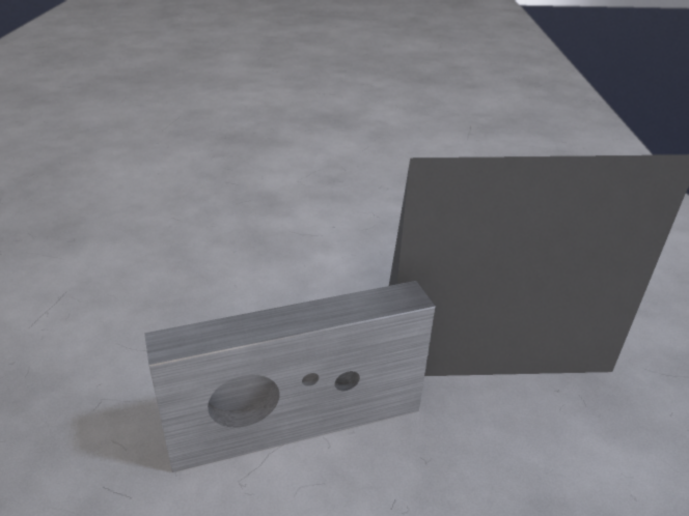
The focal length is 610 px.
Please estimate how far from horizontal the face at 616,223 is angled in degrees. ~90°.
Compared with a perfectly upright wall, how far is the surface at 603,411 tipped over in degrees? ~90°.
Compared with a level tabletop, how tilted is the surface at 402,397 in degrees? ~90°.
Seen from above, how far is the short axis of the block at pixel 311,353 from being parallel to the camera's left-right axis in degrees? ~69°.
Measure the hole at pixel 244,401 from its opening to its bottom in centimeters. ~1 centimetre.
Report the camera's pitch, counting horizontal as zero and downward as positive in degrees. ~34°.
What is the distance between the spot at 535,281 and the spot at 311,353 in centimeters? ~12 centimetres.
